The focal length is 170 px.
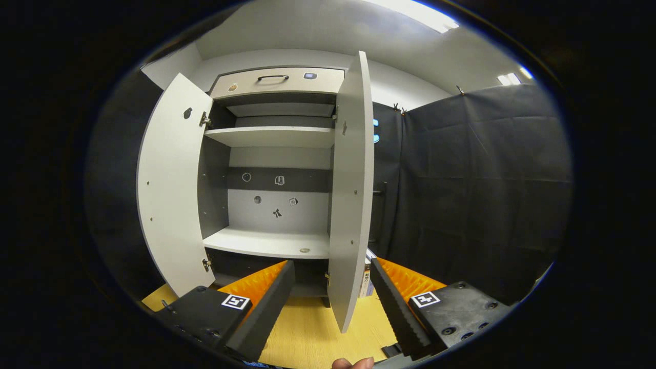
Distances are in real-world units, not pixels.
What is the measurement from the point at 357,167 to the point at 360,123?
0.09 metres

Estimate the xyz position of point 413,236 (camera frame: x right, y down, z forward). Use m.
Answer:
(0.616, 0.394, 1.044)

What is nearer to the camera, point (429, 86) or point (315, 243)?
point (315, 243)

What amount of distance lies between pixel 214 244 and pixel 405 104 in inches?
72.28

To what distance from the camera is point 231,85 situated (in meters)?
0.41

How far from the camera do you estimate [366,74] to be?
0.24 m

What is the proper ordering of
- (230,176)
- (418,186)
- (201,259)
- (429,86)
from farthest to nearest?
(429,86), (418,186), (230,176), (201,259)

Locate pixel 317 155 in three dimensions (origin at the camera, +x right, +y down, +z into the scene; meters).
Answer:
(-0.057, -0.185, 0.794)

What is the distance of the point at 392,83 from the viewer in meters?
1.61

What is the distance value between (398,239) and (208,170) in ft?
4.34

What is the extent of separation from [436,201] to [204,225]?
4.105ft

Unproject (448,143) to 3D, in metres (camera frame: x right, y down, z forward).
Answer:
(0.778, -0.335, 0.830)

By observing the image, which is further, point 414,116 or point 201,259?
point 414,116

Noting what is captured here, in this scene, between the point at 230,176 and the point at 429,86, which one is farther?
the point at 429,86

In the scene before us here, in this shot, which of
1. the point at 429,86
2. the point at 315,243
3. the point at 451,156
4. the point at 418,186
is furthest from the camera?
the point at 429,86

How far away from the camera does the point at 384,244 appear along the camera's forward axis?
122.7cm

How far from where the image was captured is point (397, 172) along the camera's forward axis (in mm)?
1216

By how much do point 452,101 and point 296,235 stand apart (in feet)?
4.57

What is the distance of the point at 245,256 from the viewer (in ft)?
2.35

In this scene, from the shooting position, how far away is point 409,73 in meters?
1.79

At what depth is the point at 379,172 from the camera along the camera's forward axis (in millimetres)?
1183

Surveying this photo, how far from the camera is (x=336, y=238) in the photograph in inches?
15.79

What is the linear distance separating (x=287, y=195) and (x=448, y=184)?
0.95 m
